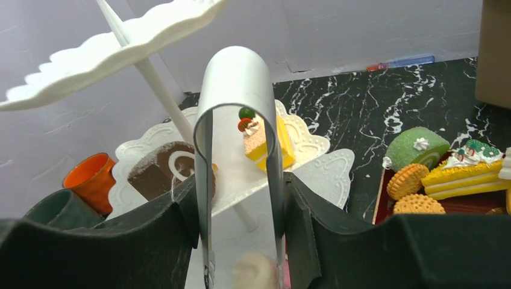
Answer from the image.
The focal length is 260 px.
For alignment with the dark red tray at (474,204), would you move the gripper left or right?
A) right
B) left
A
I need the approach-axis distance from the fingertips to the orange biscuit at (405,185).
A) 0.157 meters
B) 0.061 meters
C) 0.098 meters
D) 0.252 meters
B
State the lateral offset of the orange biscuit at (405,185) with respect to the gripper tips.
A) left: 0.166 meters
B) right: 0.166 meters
B
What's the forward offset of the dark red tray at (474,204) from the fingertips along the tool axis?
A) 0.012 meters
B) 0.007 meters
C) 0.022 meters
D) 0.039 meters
D
